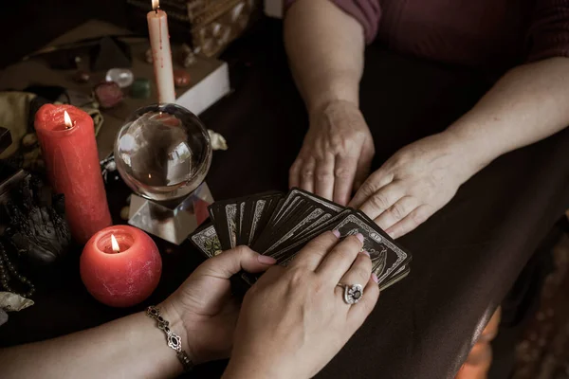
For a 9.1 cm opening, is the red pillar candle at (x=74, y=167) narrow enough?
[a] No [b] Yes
[b]
